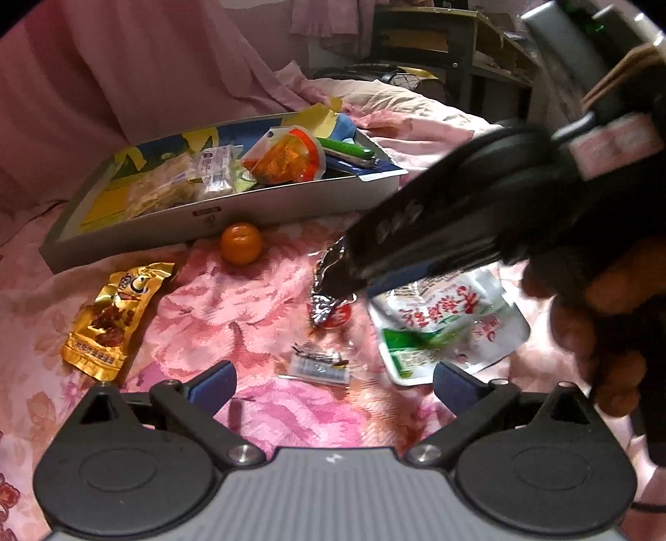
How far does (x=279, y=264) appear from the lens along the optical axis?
9.39 inches

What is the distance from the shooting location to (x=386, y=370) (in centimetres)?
17.4

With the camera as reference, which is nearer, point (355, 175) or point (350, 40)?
point (355, 175)

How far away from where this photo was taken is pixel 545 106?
4.010 feet

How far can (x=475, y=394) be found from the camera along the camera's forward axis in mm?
99

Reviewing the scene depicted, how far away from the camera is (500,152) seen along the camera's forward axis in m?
0.06

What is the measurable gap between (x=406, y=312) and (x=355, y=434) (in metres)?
0.10

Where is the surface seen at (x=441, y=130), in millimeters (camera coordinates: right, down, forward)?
(150, -226, 378)

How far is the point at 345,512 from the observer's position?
0.04 metres

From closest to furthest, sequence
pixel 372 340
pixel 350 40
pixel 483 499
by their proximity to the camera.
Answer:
pixel 483 499
pixel 372 340
pixel 350 40

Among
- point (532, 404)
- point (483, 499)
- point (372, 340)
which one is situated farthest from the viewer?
point (372, 340)

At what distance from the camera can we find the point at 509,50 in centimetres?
76.6

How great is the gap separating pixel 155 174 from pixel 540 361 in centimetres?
37.7

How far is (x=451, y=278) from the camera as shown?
21.9 cm

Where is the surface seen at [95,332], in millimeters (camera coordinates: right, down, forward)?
(-175, 31, 174)

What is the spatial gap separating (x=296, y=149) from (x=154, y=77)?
0.44 meters

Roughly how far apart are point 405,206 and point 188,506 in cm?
9.4

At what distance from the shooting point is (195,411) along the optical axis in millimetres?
76

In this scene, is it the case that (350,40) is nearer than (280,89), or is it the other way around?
(280,89)

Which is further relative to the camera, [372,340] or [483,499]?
[372,340]

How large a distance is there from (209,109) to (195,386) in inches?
23.05

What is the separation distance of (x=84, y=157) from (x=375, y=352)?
580 millimetres

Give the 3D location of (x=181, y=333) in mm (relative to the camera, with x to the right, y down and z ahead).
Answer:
(-102, 29, 185)
